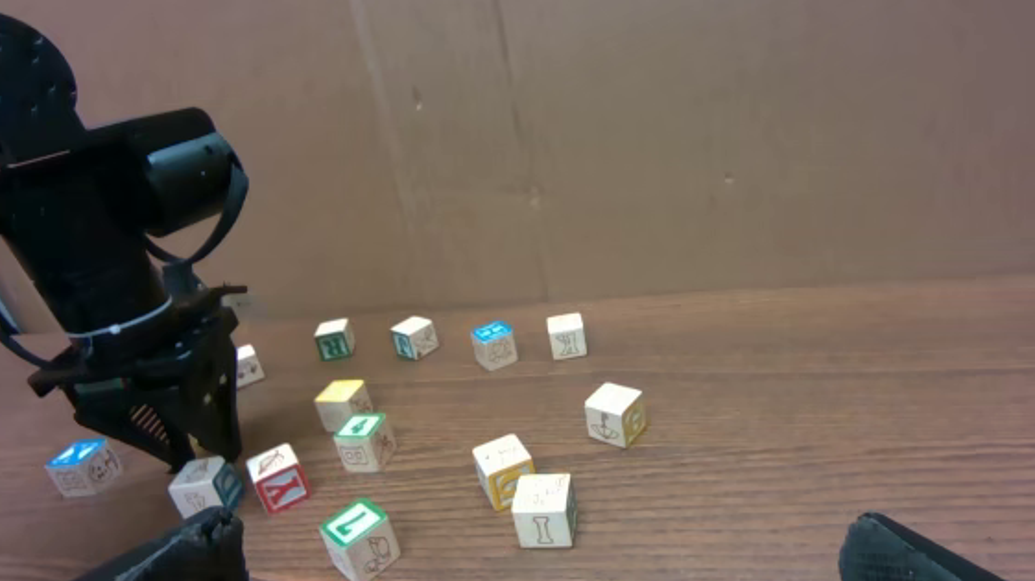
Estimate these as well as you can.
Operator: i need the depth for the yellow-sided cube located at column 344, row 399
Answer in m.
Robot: 0.468 m.
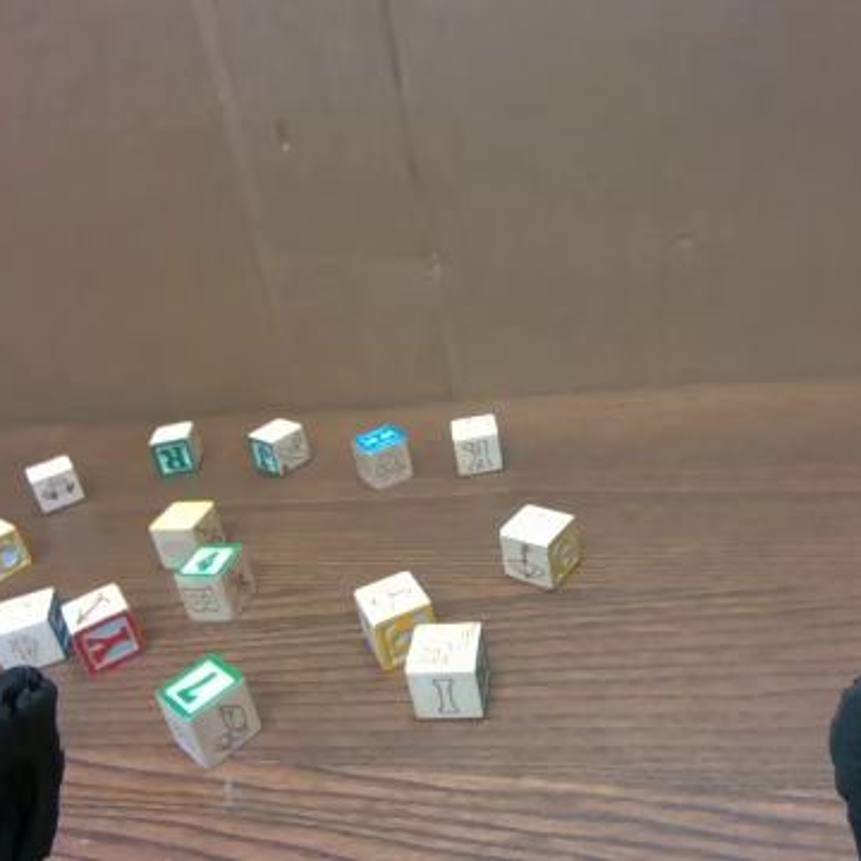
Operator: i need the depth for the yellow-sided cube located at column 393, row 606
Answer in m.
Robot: 0.369 m.
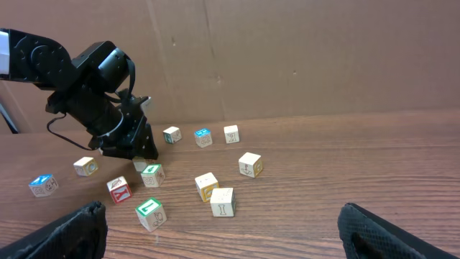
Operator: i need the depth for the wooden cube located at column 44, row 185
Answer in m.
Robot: 0.449 m.
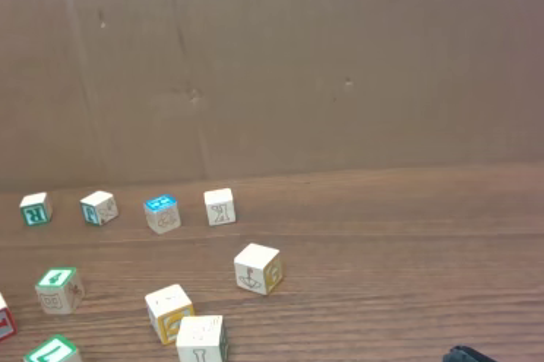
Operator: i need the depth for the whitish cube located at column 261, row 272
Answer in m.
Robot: 0.399 m.
